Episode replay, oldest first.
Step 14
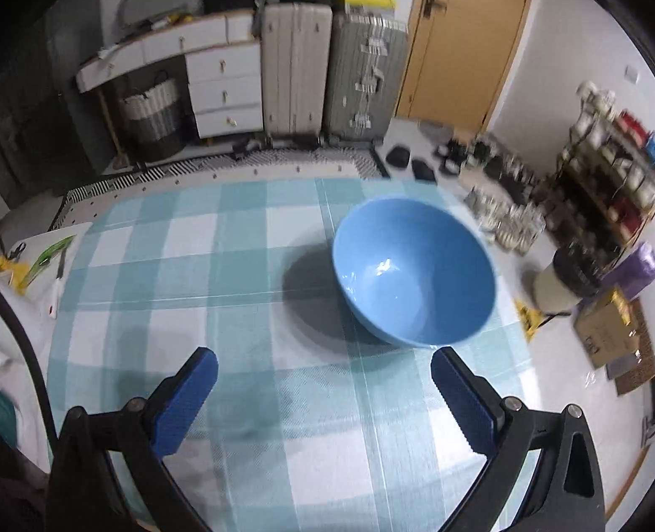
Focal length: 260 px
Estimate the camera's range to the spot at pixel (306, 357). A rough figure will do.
The spot at pixel (306, 357) sits 245 millimeters from the camera.
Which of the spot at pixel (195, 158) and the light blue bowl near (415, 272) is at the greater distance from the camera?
In terms of distance to the camera, between the spot at pixel (195, 158) and the light blue bowl near (415, 272) the larger belongs to the spot at pixel (195, 158).
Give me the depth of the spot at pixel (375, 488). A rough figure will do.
The camera sees the spot at pixel (375, 488) at a depth of 173 millimeters.
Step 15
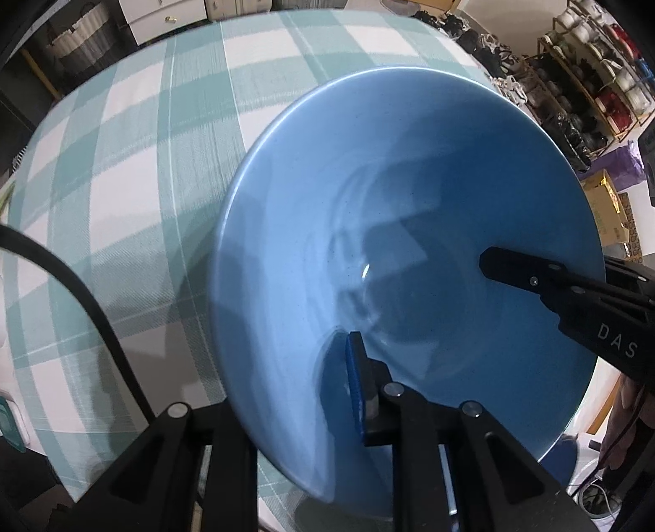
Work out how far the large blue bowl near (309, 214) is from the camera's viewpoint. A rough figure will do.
In this image, the depth of the large blue bowl near (309, 214) is roughly 105 millimeters.
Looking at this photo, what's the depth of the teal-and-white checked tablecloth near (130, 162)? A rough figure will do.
Relative to the camera, the teal-and-white checked tablecloth near (130, 162) sits at a depth of 162 millimeters.
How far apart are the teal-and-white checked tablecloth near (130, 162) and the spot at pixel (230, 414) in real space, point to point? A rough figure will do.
Measured point to point, the teal-and-white checked tablecloth near (130, 162) and the spot at pixel (230, 414) are 220 millimeters apart.
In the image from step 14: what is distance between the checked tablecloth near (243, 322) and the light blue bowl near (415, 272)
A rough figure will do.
Between the checked tablecloth near (243, 322) and the light blue bowl near (415, 272), the distance is 209 millimeters.
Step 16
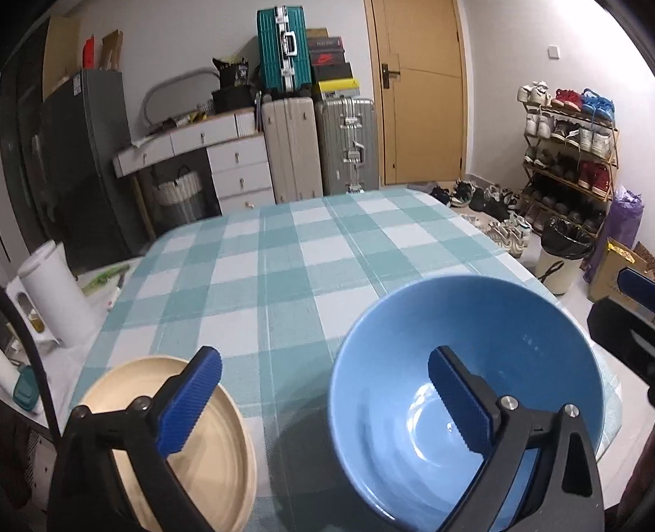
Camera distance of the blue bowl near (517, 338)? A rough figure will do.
Seen from the camera, the blue bowl near (517, 338) lies at a depth of 154 millimeters.
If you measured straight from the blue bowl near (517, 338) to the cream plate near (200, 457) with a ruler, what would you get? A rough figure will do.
Between the blue bowl near (517, 338) and the cream plate near (200, 457), the distance is 269 millimeters.
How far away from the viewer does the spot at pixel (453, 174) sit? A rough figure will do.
The spot at pixel (453, 174) appears at a camera distance of 2175 millimeters.
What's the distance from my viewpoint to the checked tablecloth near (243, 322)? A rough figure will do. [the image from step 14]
Along the camera's viewing axis, the checked tablecloth near (243, 322) is 258 millimeters out.
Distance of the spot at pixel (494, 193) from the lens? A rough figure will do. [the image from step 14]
The spot at pixel (494, 193) has a depth from the camera of 1246 millimeters.
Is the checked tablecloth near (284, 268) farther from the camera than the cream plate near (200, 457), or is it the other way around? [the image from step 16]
As for the checked tablecloth near (284, 268) and the cream plate near (200, 457), the farther away is the checked tablecloth.
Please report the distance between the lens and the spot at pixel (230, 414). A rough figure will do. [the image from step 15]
The spot at pixel (230, 414) is at a depth of 62 millimeters.
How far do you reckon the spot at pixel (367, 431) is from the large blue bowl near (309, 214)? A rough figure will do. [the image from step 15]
The estimated distance from the large blue bowl near (309, 214) to the spot at pixel (367, 431) is 83 millimeters.
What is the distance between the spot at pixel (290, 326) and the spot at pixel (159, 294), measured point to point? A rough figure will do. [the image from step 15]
A string stretched from the spot at pixel (290, 326) to the spot at pixel (159, 294) would measure 119 millimeters.
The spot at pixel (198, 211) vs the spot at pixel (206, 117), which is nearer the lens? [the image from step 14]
Looking at the spot at pixel (198, 211) and the spot at pixel (206, 117), the camera sits closer to the spot at pixel (198, 211).
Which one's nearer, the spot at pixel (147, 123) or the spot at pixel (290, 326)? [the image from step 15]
Out of the spot at pixel (147, 123) and the spot at pixel (290, 326), closest to the camera is the spot at pixel (290, 326).
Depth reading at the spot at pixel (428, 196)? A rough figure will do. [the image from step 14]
The estimated depth of the spot at pixel (428, 196) from the camera is 406 millimeters.
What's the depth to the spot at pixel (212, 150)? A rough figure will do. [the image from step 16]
Relative to the camera, the spot at pixel (212, 150) sits at a depth of 1252 millimeters.
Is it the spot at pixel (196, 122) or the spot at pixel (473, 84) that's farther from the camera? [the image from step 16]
Seen from the camera, of the spot at pixel (196, 122) and the spot at pixel (473, 84) the further one is the spot at pixel (473, 84).
